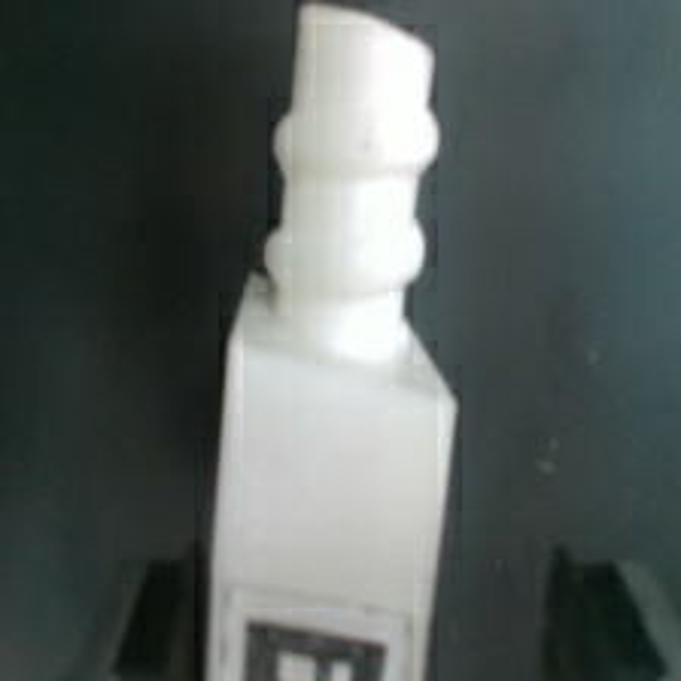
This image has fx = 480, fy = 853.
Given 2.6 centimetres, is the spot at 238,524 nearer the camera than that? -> No
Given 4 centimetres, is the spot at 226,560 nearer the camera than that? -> No
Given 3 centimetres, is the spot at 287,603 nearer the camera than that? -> No
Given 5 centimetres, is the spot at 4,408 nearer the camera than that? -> No
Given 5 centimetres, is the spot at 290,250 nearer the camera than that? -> No
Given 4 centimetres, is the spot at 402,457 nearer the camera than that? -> No
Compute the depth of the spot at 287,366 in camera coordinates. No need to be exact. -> 6 centimetres
